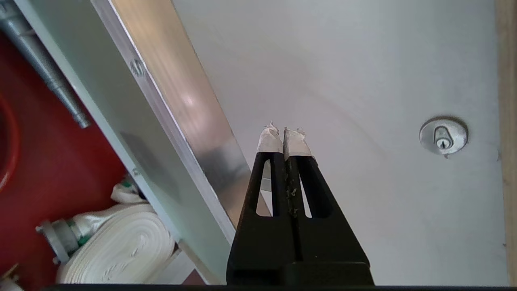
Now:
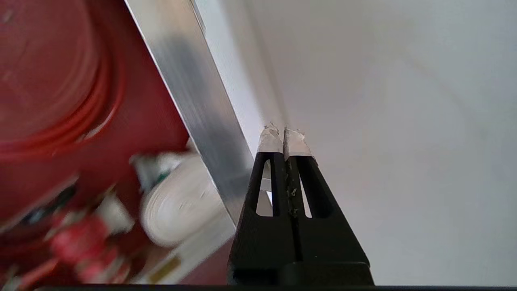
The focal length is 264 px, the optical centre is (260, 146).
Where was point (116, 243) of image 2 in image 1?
out of view
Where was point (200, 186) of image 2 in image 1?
[130, 243]
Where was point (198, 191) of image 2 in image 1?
[129, 249]
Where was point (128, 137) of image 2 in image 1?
[33, 203]
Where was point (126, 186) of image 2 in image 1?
[34, 263]
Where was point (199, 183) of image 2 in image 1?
[129, 240]
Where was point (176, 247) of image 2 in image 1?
out of view
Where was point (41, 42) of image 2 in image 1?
out of view
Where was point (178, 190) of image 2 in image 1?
[104, 253]
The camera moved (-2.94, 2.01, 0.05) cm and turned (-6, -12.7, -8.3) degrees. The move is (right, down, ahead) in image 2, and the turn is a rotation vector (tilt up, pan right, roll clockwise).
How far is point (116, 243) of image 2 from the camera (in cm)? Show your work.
Same point in image 1: out of view, so can't triangulate
Estimated depth ≈ 66.6 cm
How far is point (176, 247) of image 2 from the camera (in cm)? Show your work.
Same point in image 1: out of view, so can't triangulate
Estimated depth ≈ 70.3 cm
